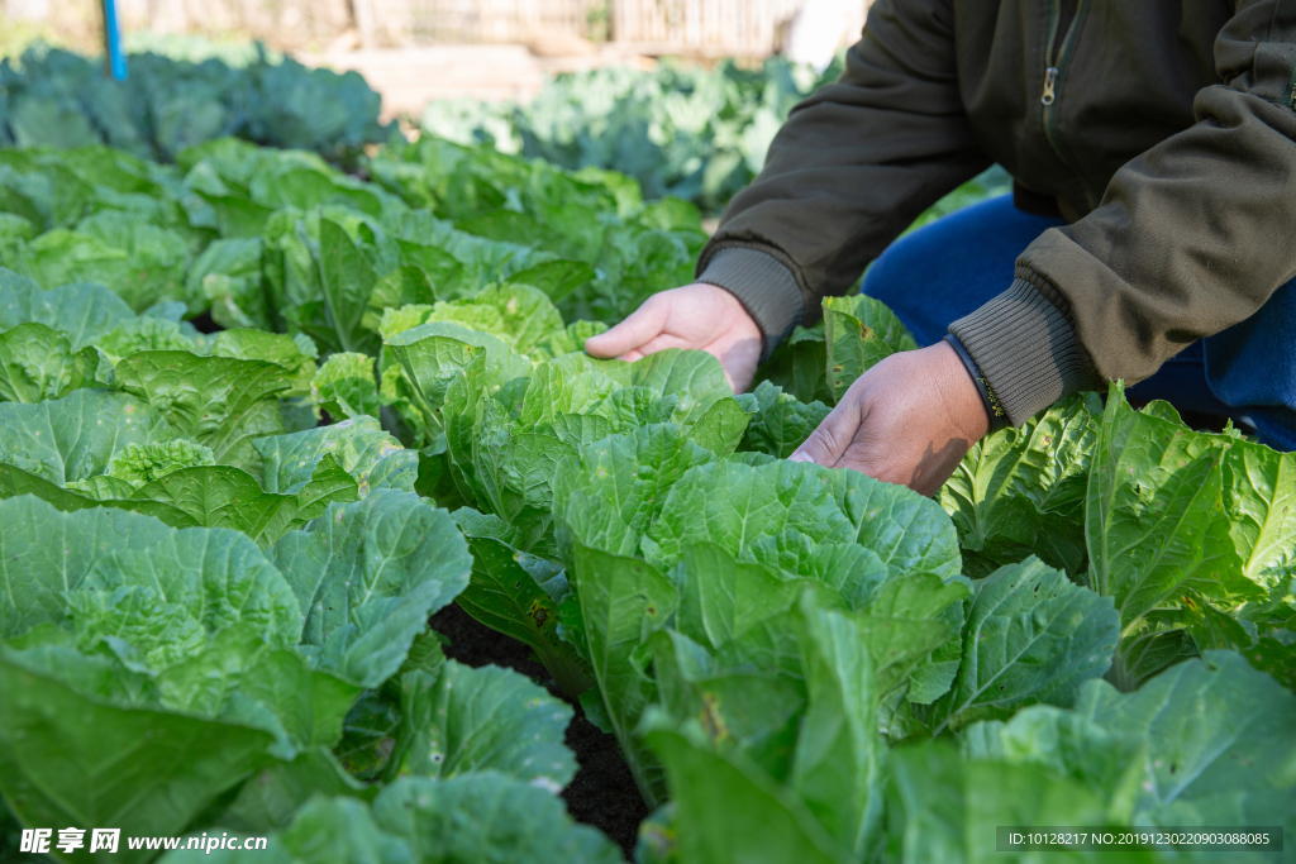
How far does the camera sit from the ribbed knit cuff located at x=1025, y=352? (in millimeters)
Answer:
839 mm
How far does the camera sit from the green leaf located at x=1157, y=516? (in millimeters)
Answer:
788 mm
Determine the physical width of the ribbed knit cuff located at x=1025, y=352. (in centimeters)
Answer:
8 cm
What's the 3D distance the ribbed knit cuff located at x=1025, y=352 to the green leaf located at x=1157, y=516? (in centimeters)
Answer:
13 cm
